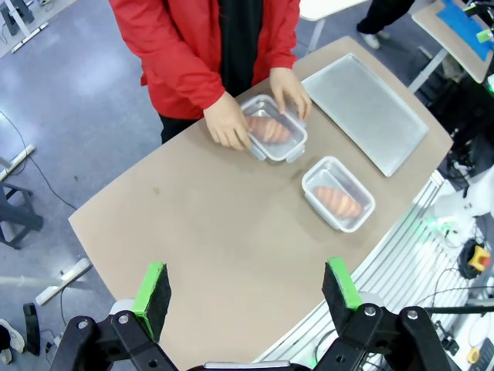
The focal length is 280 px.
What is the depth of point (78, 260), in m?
1.44
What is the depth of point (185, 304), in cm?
63.4
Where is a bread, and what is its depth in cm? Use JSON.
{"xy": [335, 200], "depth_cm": 70.3}
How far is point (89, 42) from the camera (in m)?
1.98
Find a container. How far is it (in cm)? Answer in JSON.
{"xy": [328, 173], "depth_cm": 76.4}
